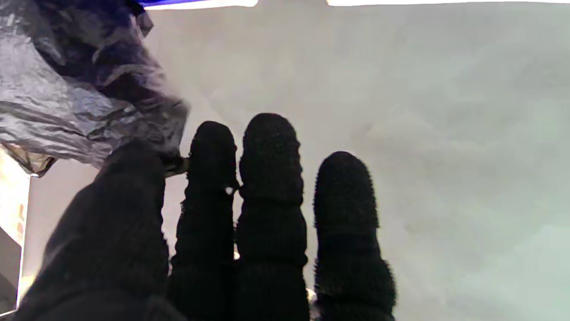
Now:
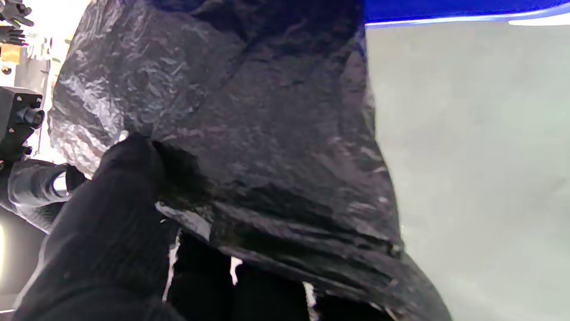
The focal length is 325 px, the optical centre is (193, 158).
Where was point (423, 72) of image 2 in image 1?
[273, 47]
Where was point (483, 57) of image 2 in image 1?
[313, 33]
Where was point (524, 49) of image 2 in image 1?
[339, 26]
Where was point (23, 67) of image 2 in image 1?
out of view
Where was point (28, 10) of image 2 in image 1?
out of view
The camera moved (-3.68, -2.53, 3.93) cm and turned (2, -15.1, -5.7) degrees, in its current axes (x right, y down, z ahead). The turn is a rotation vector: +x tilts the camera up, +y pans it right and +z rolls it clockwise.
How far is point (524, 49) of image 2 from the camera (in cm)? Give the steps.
In image 1: (339, 26)
Lens distortion: too large to triangulate
Depth by eye ~ 38.9 cm
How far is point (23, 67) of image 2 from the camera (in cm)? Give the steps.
In image 1: out of view, so can't triangulate
Depth by eye ~ 347.4 cm
